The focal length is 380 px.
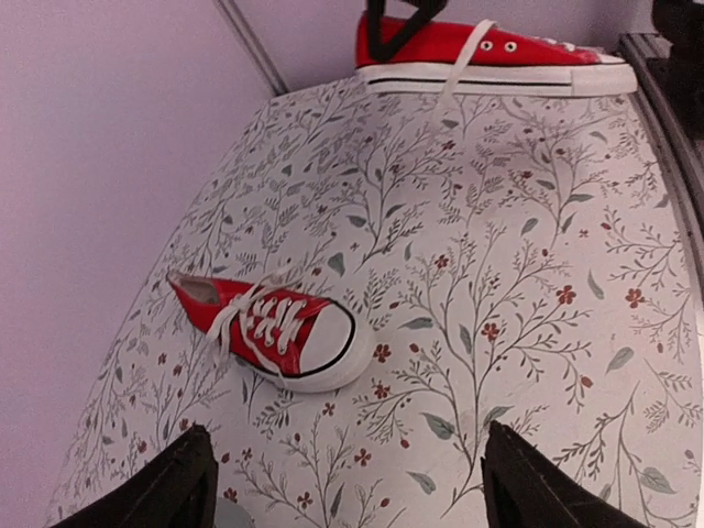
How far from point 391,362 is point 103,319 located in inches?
17.55

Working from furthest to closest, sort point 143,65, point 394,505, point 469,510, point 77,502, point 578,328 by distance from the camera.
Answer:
1. point 143,65
2. point 77,502
3. point 578,328
4. point 394,505
5. point 469,510

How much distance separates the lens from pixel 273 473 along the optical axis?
0.947 feet

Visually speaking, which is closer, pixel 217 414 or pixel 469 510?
pixel 469 510

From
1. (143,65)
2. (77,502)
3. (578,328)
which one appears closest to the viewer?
(578,328)

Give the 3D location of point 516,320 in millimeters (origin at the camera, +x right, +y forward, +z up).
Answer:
(139, 288, -51)

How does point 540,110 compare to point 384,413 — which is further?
point 540,110

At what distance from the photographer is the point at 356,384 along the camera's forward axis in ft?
1.027

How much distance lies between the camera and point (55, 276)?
417mm

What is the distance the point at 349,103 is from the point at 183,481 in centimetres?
63.4

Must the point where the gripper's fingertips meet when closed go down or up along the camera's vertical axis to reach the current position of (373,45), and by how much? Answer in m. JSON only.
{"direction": "up", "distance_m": 0.222}

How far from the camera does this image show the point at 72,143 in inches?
16.86

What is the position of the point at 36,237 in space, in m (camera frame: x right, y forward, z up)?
(-0.427, 0.391, 0.030)

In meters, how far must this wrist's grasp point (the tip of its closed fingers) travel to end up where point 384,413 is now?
0.210

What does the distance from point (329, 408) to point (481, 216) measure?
238mm

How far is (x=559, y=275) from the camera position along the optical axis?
29.3 cm

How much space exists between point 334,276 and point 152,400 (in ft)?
0.898

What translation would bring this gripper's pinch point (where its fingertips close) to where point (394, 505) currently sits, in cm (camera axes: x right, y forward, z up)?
(3.4, 14.5, -13.3)

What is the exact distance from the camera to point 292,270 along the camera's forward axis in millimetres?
427

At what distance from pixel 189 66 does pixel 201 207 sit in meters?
0.280

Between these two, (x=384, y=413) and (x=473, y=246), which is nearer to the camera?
(x=384, y=413)

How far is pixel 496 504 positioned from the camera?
8.1 cm

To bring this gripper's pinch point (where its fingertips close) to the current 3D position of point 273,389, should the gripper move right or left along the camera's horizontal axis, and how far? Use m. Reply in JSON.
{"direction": "left", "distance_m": 0.073}

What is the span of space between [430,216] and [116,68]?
1.770ft

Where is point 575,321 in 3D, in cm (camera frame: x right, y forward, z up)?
(18.4, 26.4, -5.1)

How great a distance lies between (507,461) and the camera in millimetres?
78

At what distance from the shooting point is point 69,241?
437 mm
